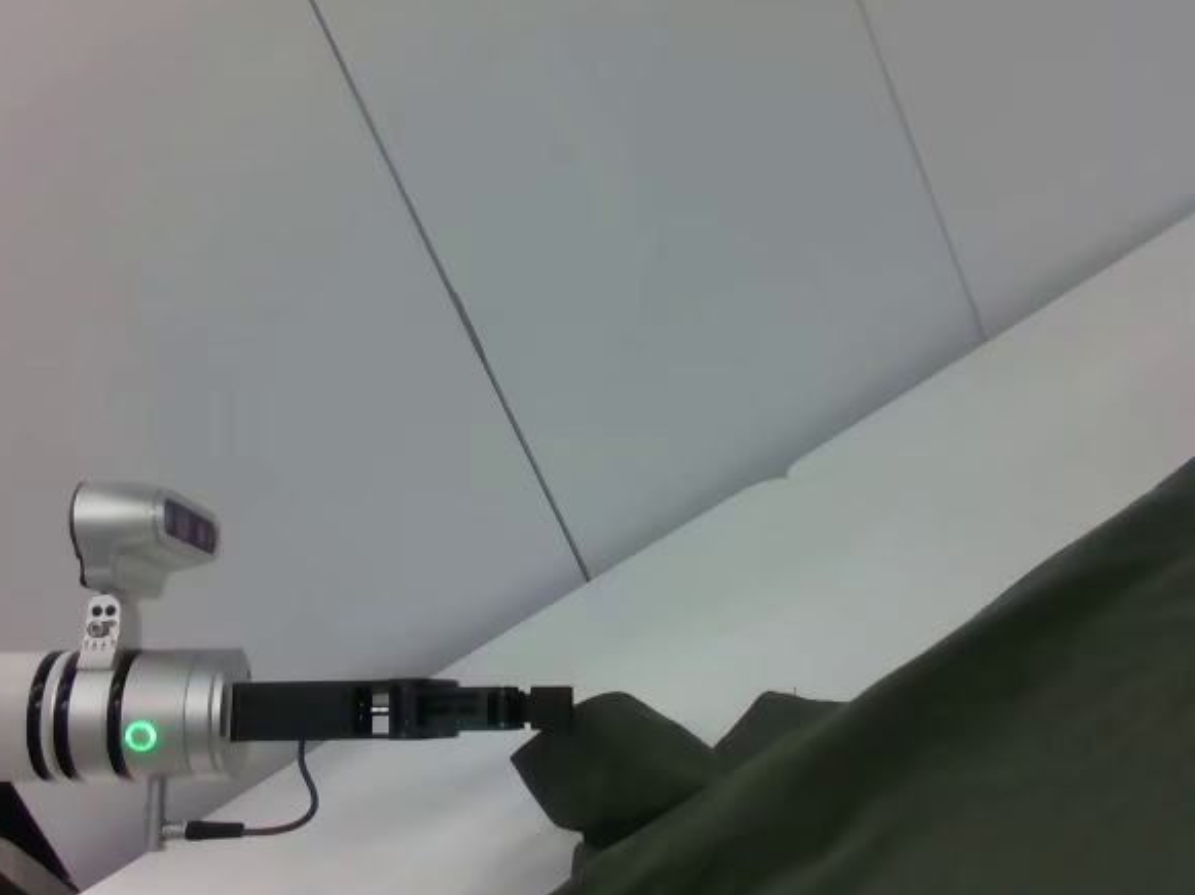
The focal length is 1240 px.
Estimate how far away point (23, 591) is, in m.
0.775
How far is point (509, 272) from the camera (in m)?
0.863
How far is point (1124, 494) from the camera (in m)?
0.651
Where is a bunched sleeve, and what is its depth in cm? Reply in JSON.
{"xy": [620, 756], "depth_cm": 56.7}
